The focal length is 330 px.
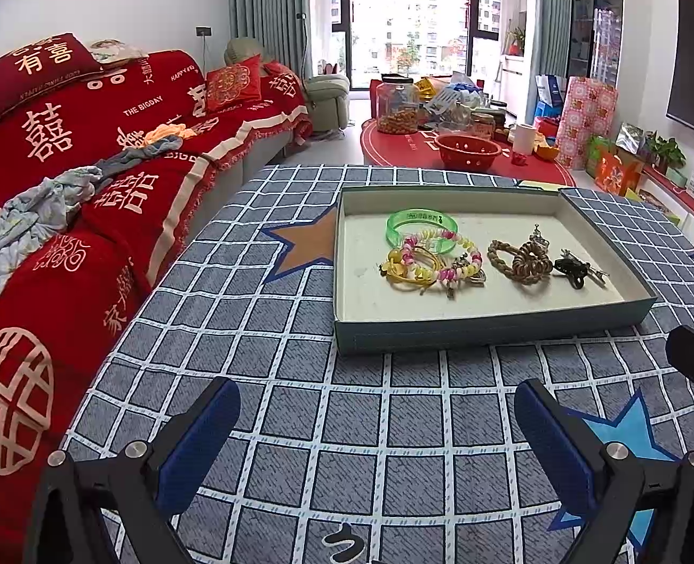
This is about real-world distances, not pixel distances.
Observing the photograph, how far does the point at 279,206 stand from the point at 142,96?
5.252ft

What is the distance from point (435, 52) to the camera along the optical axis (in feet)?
11.79

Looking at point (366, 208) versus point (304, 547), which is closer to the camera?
point (304, 547)

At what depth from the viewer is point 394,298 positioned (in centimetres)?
26.7

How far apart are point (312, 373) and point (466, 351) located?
11.1 centimetres

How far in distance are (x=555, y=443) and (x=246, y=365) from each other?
205 mm

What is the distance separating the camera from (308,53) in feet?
8.74

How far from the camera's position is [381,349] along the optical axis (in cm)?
22.5

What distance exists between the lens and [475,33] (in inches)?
131.33

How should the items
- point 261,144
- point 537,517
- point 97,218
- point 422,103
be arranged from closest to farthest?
point 537,517, point 97,218, point 422,103, point 261,144

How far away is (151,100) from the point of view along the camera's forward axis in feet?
4.47

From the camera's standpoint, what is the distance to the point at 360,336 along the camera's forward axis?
0.21 m

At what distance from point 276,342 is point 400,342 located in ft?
0.30

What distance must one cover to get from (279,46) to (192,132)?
6.951 feet

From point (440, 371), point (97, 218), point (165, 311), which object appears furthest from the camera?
point (97, 218)

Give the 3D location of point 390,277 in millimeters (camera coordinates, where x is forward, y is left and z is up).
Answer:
(287, -38, 4)

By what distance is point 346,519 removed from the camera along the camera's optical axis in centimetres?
14.2

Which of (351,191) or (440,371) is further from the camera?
(351,191)

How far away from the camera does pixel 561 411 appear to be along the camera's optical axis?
0.244ft

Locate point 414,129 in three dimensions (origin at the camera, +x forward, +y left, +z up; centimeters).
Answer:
(109.7, -23.7, 55.8)

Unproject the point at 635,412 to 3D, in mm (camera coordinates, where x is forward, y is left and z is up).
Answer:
(158, -209, -97)

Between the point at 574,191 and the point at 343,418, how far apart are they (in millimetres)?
511

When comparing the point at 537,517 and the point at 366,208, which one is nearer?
the point at 537,517
